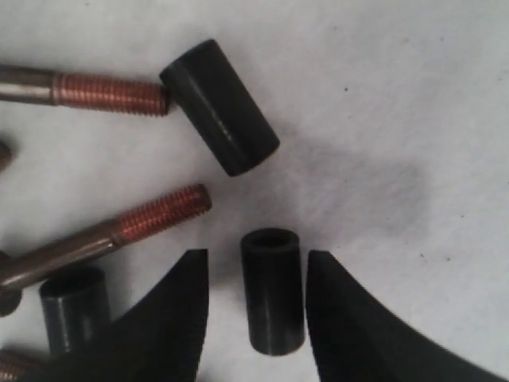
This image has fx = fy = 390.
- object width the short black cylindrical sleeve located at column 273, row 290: 0.017 m.
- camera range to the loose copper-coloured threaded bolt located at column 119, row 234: 0.112 m.
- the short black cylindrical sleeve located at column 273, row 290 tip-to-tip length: 0.036 m.
